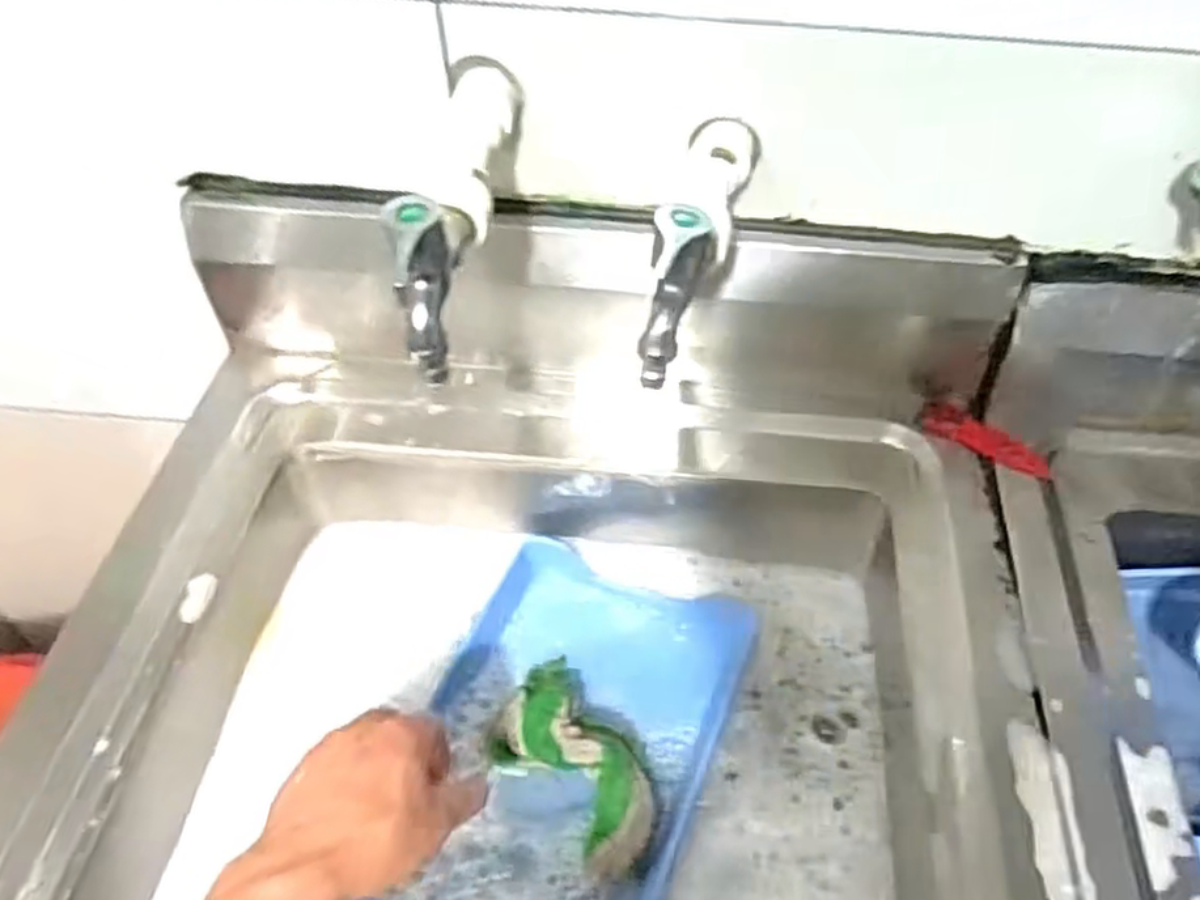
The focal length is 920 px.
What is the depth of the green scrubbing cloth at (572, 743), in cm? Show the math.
Edges: (509, 699), (646, 853)
True size ≈ 13.9 cm
Size in pixels = √((646 − 509)² + (853 − 699)²) = 206 px
Depth = focal length × true size ÷ size in pixels = 920 × 13.9 ÷ 206 = 62.1 cm
